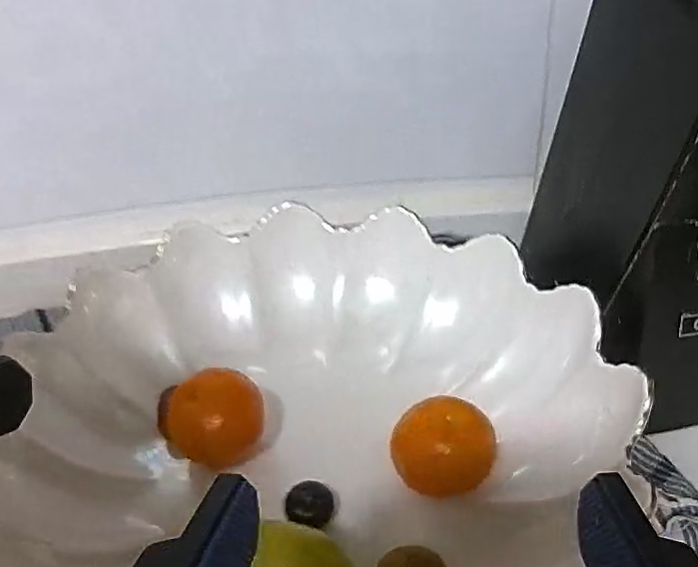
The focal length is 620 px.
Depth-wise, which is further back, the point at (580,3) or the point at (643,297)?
The farther one is the point at (580,3).
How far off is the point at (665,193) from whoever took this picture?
Looks like 218 mm.
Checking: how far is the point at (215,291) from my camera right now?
The depth is 342 mm.
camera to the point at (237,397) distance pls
Approximately 261 mm.
